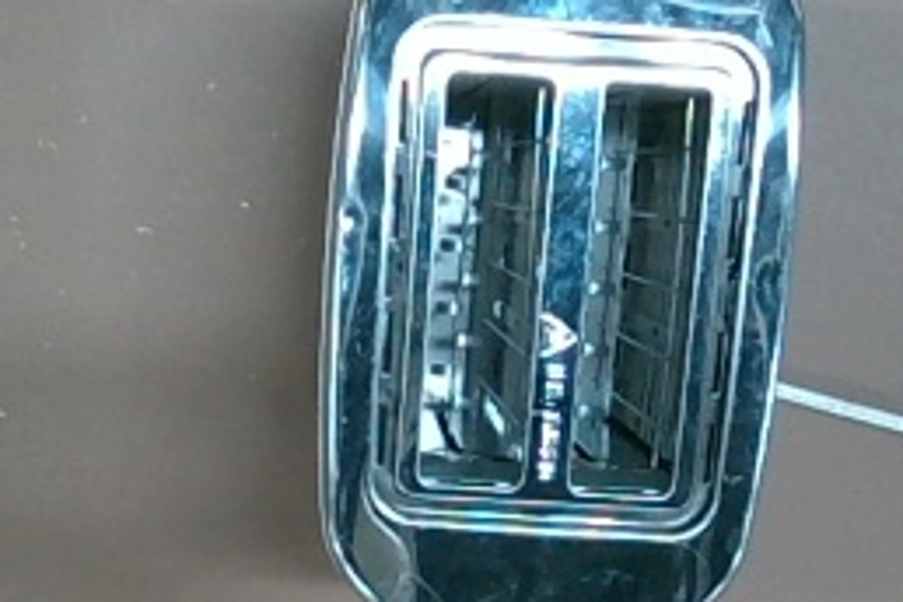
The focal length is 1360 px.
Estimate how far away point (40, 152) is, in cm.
61.3
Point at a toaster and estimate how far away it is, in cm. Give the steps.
Pixel: (568, 362)
Opposite edges: (325, 250), (786, 288)
Apparent size = √((786 − 325)² + (288 − 250)²) = 463 px
Actual size ≈ 15.5 cm
Depth = focal length × actual size / apparent size = 1360 × 15.5 / 463 = 45.5 cm
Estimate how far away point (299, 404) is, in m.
0.633
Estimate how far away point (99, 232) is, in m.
0.619
